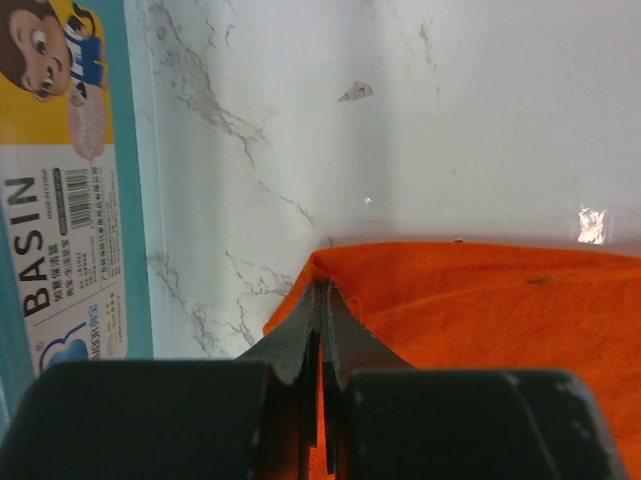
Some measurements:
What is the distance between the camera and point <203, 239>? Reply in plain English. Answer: It's 16.6 centimetres away.
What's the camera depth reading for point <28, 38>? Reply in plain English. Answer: 10.0 centimetres.
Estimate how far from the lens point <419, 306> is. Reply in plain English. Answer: The depth is 14.3 centimetres.
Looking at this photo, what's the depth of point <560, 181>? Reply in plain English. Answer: Depth: 12.3 centimetres.
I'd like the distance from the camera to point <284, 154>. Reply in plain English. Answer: Around 14.6 centimetres.
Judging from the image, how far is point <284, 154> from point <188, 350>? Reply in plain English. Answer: 10.5 centimetres or so.
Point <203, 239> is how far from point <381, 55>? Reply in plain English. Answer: Straight line: 9.9 centimetres.
